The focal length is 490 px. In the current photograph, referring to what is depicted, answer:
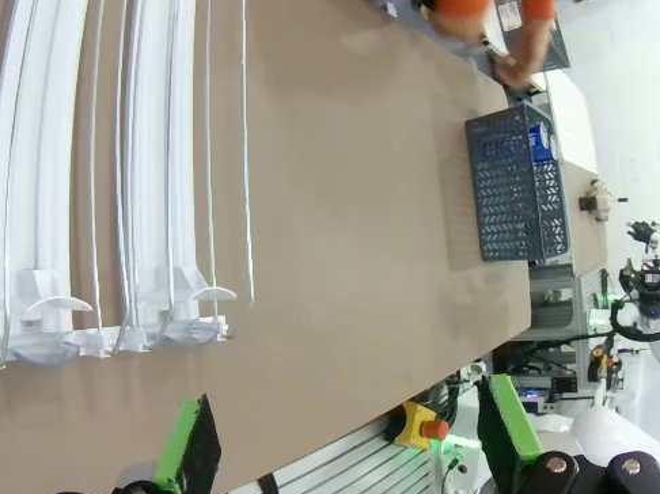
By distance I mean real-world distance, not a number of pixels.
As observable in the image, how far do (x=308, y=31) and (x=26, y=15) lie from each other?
0.35 m

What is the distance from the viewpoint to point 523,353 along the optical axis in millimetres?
2835

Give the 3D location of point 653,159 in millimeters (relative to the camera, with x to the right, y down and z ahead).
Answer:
(3105, -867, 3964)

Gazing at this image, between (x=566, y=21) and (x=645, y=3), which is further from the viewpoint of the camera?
(x=566, y=21)

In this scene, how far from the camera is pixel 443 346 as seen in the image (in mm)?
764

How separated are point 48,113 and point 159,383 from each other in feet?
0.78

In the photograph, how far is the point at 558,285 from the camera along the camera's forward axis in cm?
259.2

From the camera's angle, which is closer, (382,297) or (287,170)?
(287,170)

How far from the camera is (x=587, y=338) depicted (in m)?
2.50

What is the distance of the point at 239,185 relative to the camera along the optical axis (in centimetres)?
47.3

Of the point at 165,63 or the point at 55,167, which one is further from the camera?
the point at 165,63

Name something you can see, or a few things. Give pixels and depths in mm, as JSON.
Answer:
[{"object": "dispenser", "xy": [116, 143], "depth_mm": 370}]

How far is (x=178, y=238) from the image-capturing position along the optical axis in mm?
407

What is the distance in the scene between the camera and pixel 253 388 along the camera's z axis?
0.46 m

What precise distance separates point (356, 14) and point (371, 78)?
0.10 m

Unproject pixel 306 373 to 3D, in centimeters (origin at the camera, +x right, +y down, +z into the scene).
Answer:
(-2.6, 13.8, 52.1)

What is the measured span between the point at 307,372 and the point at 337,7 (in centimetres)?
48.3

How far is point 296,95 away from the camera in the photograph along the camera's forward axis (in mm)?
550
